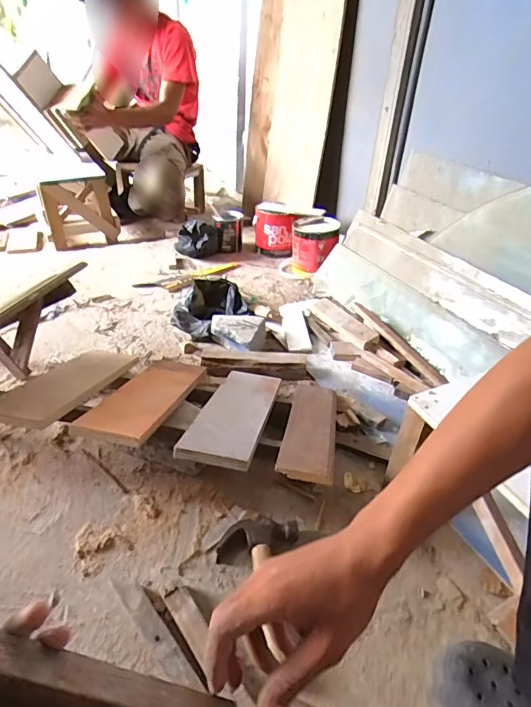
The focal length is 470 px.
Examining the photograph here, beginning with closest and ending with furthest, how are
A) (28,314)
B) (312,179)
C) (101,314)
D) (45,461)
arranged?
(45,461)
(28,314)
(101,314)
(312,179)

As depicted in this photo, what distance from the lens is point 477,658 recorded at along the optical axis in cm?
53.1

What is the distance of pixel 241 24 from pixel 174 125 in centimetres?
51.0

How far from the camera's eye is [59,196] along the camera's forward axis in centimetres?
162.2

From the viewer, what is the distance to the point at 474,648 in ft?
1.78

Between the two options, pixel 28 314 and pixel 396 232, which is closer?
pixel 28 314

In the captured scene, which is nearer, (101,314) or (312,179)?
(101,314)

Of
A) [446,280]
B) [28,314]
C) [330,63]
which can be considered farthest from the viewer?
[330,63]

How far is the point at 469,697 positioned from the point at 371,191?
1279 millimetres

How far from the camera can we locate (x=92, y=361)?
0.95m

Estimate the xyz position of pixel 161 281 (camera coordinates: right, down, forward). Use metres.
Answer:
(-0.324, -0.224, 1.453)

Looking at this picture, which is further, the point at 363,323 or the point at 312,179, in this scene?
the point at 312,179

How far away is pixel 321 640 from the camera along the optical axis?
12.05 inches

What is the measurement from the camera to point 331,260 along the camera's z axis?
140.1cm

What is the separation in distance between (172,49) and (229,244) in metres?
0.76

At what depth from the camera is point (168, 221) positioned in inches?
75.13

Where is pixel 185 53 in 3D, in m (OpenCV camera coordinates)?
(-0.288, -1.078, 1.683)

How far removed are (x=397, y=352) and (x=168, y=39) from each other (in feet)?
4.62

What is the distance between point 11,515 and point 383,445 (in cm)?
65.0

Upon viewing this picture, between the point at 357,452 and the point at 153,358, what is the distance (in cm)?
53.2

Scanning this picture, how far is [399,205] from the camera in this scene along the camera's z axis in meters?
1.31

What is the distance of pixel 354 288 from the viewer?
4.418 ft

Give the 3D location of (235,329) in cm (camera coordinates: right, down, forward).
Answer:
(-7.0, -5.7, 110.2)
